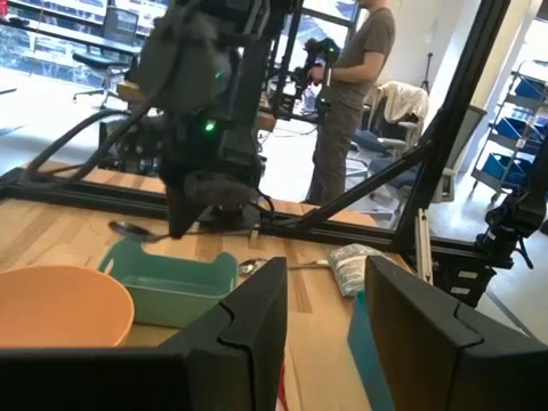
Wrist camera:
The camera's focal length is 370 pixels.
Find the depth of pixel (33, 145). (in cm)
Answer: Along the camera's viewing axis, pixel (33, 145) is 294.5 cm out.
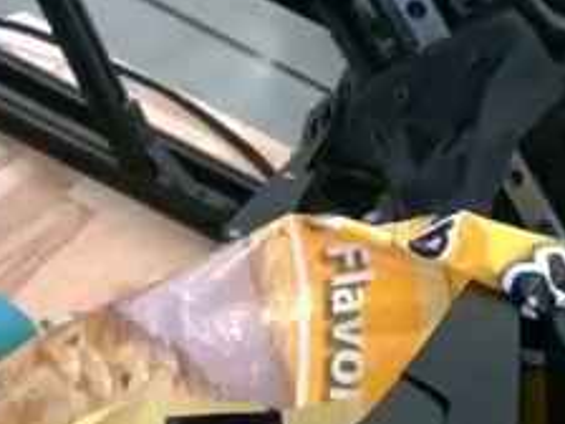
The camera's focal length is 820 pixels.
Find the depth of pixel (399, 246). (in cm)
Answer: Along the camera's viewing axis, pixel (399, 246) is 10.8 cm out.
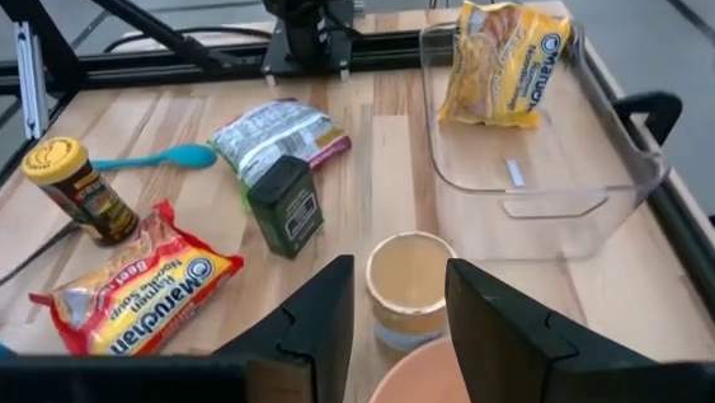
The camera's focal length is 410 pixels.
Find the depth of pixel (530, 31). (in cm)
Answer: Along the camera's viewing axis, pixel (530, 31) is 41.9 cm out.
